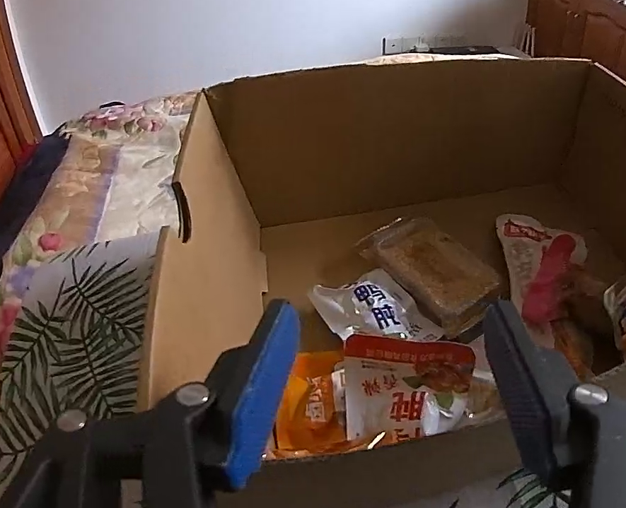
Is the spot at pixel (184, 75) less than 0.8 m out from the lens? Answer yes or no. No
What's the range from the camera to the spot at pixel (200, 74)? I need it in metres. Around 1.87 m
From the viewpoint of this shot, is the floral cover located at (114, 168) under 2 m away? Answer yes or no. Yes
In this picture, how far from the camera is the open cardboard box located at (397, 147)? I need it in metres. Around 0.31 m
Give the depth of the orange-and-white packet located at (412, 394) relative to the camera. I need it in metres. Around 0.21 m
